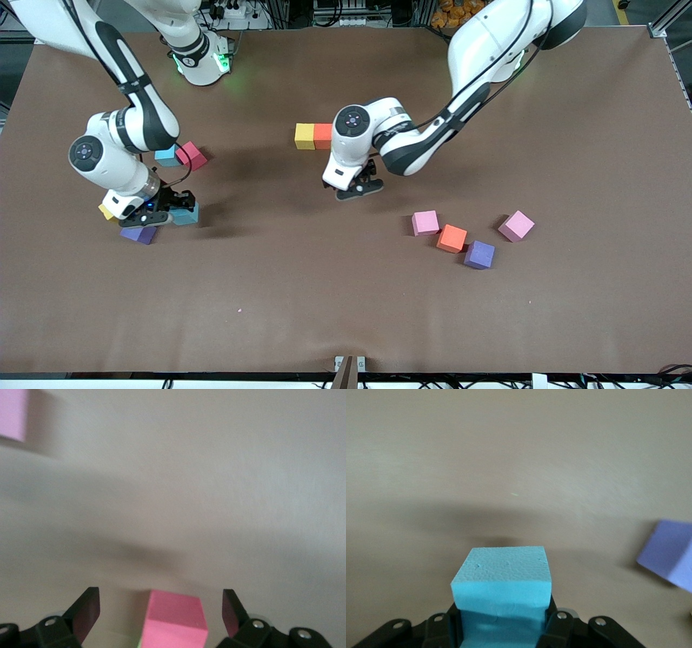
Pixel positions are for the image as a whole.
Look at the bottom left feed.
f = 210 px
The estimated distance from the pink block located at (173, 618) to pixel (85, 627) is 9.5 centimetres.
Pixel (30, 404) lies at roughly 21.3 centimetres from the camera.
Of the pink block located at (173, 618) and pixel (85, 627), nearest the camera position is pixel (85, 627).
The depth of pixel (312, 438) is 22.6 centimetres.
